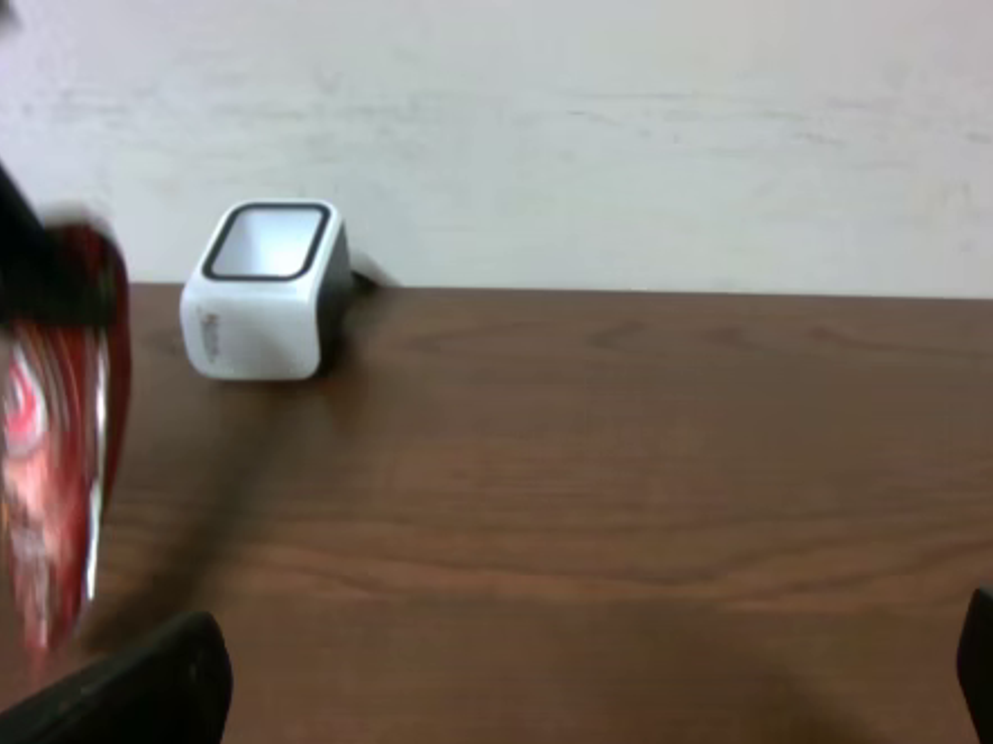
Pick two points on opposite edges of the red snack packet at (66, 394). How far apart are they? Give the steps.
True size ≈ 15.9 cm
Opposite edges: (32, 650), (89, 229)
Size in pixels = √((89 − 32)² + (650 − 229)²) = 425 px
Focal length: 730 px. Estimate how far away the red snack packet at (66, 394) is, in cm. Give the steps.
Depth = focal length × true size / size in pixels = 730 × 15.9 / 425 = 27.3 cm
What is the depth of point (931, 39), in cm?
50.6
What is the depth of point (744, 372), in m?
0.49
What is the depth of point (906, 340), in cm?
53.8
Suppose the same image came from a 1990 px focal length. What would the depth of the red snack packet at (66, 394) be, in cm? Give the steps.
Depth = focal length × true size / size in pixels = 1990 × 15.9 / 425 = 74.4 cm
